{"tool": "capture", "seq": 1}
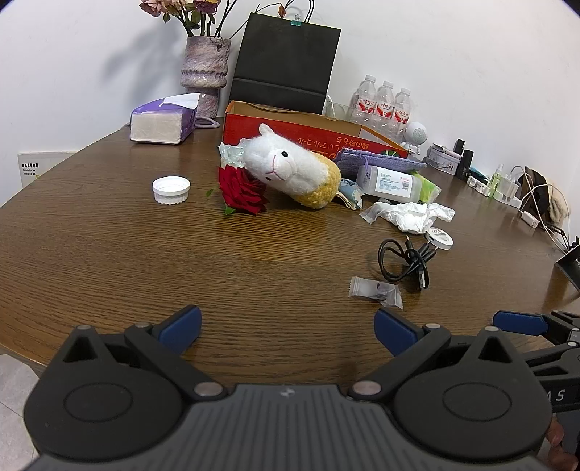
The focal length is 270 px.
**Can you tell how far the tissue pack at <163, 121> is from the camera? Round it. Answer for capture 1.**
0.39 metres.

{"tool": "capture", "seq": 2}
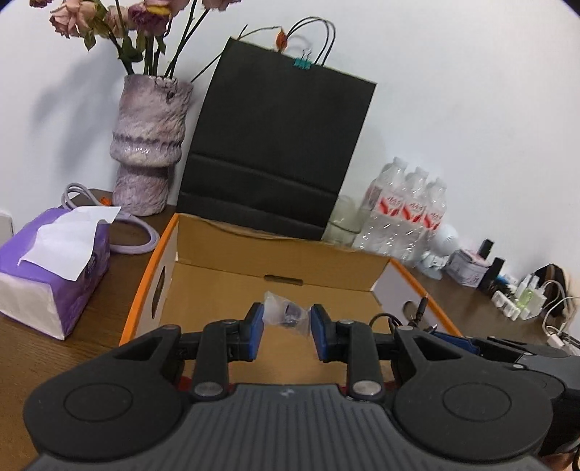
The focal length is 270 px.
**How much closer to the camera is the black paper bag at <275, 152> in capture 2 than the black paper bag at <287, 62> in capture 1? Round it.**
0.19 metres.

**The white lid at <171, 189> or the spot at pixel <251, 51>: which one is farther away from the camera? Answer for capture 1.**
The spot at pixel <251, 51>.

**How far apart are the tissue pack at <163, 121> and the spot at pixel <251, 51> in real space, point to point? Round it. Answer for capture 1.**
0.35 metres.

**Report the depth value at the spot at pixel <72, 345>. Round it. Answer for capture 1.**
0.06 metres.

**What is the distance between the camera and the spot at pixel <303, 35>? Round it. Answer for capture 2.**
0.40 metres.

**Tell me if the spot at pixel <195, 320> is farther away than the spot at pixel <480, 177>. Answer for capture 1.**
No.

